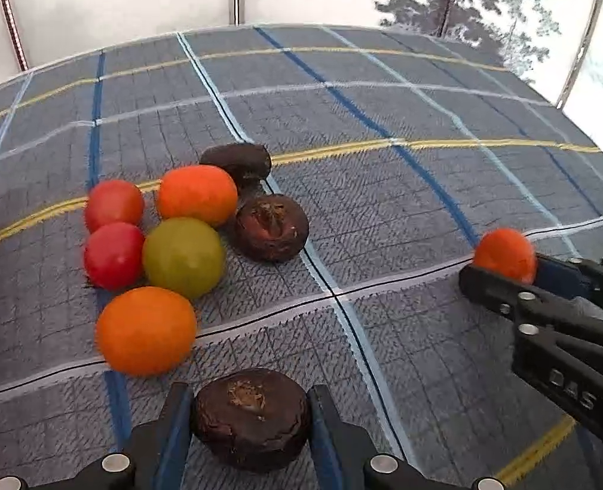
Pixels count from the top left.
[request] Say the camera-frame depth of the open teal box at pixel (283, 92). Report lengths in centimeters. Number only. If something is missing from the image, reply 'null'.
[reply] null
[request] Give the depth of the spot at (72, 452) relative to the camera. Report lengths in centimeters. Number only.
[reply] 10.4
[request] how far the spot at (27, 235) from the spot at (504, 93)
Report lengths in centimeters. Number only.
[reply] 55.1
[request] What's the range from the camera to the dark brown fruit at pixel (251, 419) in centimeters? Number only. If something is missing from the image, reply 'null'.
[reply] 9.6
